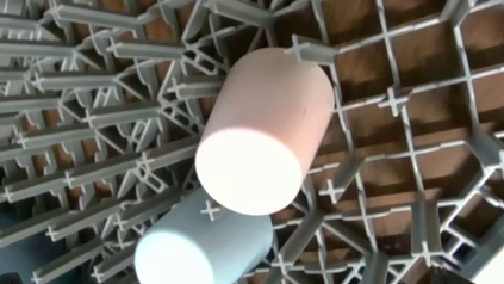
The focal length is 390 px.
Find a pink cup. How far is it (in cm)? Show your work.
Pixel: (274, 105)
Opposite edges: (213, 110), (315, 154)
Span in the image = sqrt((315 - 213)**2 + (154 - 110)**2) = 111 px
Real span ~ 5.9 cm
Distance from the camera = focal length * real span / span in the image = 390 * 5.9 / 111 = 20.7 cm
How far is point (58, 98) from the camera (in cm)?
37.7
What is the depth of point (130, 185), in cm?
37.1
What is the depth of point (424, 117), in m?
0.25
